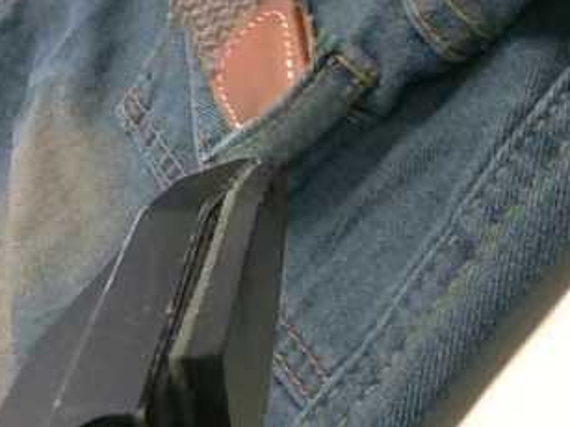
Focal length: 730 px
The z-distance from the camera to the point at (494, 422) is 136 millimeters.
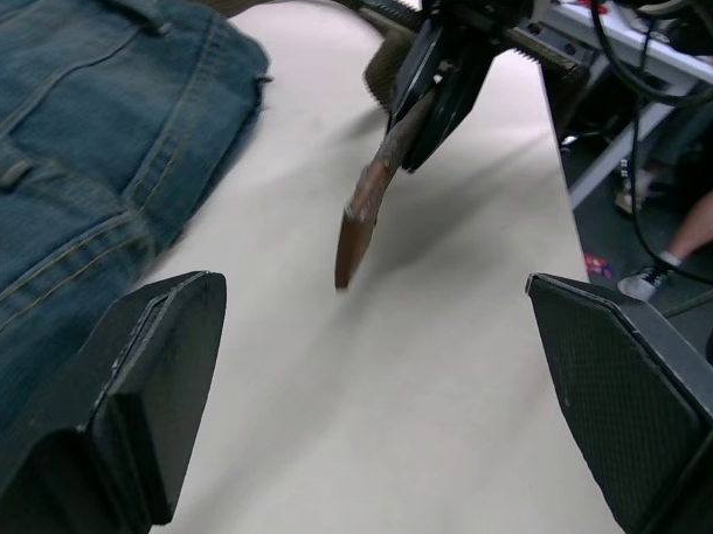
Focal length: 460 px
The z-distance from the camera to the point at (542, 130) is 390 millimeters.
